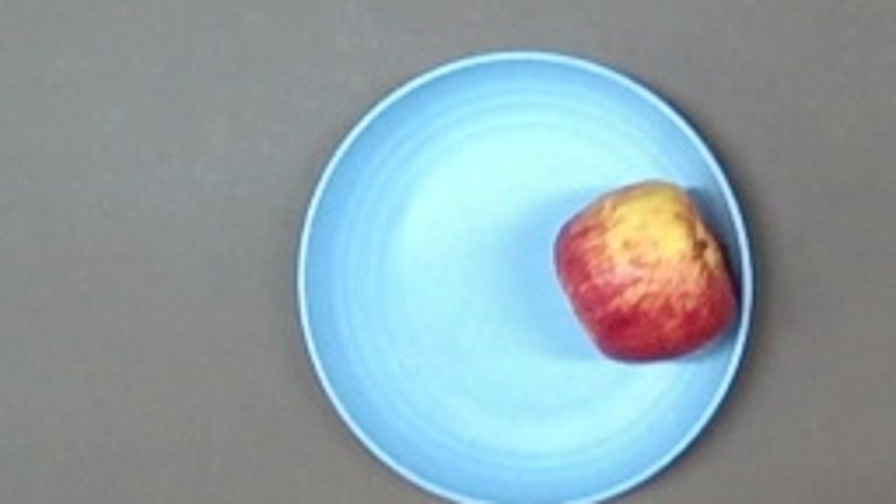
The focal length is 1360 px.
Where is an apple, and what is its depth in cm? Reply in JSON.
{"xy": [645, 267], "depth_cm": 53.0}
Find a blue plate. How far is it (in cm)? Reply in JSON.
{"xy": [446, 302], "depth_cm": 61.3}
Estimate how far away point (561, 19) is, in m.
0.601
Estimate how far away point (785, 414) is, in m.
0.608
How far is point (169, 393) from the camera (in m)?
0.641
